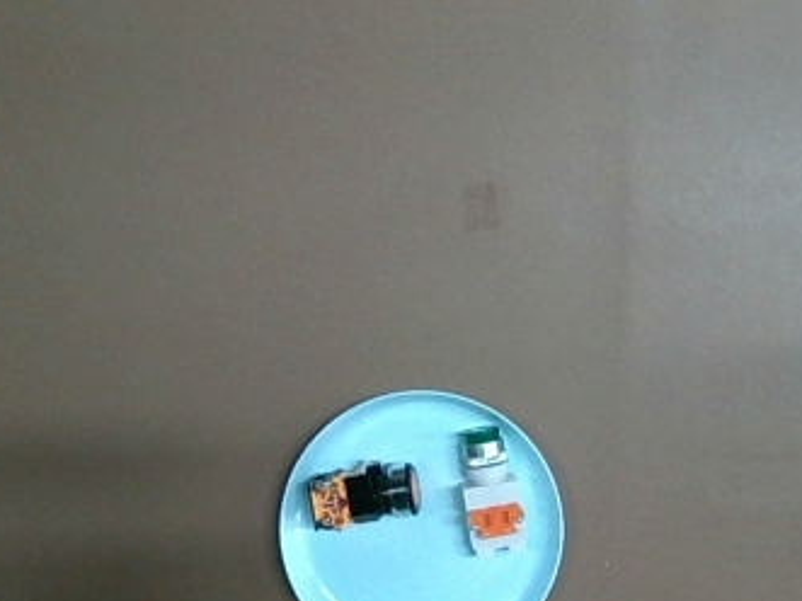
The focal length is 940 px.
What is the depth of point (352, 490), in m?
0.596
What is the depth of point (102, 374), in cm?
61.6
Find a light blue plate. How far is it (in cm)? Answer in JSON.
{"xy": [398, 587], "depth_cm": 62.4}
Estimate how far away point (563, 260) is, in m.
0.614
